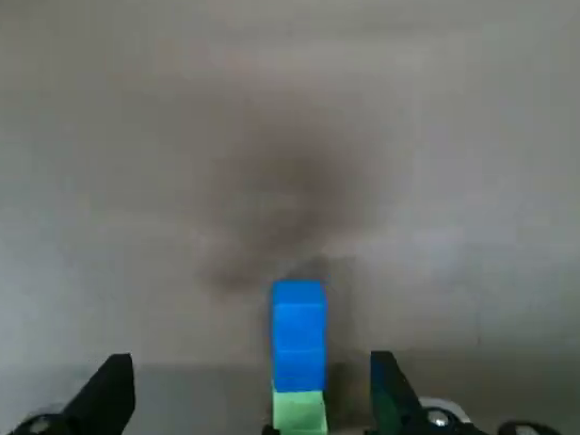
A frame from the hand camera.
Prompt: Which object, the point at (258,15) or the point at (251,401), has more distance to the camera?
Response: the point at (251,401)

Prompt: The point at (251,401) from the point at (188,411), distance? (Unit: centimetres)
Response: 2.8 centimetres

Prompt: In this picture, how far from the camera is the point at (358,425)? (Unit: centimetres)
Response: 18.8 centimetres

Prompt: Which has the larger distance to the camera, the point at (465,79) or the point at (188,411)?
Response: the point at (188,411)

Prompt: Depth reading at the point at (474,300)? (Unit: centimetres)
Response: 17.3 centimetres

